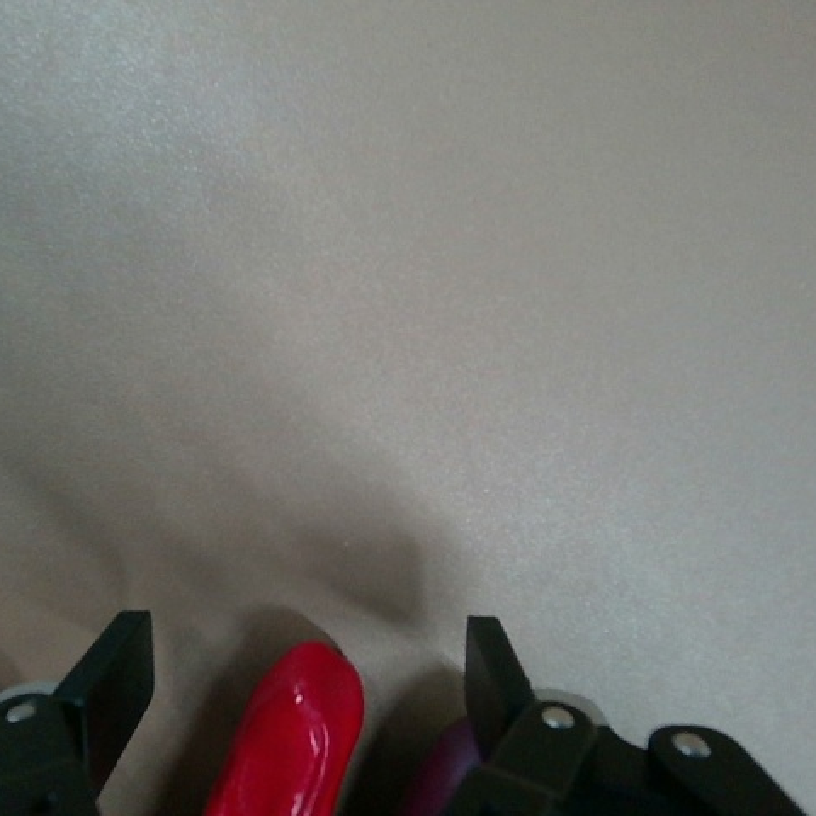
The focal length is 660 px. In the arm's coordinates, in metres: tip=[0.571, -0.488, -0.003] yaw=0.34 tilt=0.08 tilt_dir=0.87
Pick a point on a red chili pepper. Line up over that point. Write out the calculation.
Red chili pepper: at (296, 730)
Going straight down, the gripper lands at: (309, 664)
Offset right in the image ≈ -0.002 m
Offset up in the image ≈ 0.000 m
Image right, in the arm's axes = (cos(yaw), sin(yaw)) = (cos(0.34), sin(0.34)) = (0.943, 0.333)
Image up, in the arm's axes = (-sin(yaw), cos(yaw)) = (-0.333, 0.943)
Move = offset right × image right + offset up × image up = -0.002 × (0.943, 0.333) + 0.000 × (-0.333, 0.943) = (-0.002, -0.001) m
New position = tip + move = (0.571, -0.488) + (-0.002, -0.001) = (0.569, -0.489) m
Length of the move = √((-0.002)² + (-0.001)²) = 0.002 m
Lined up before moving (within 0.02 m)? 0.002 < 0.02, so yes
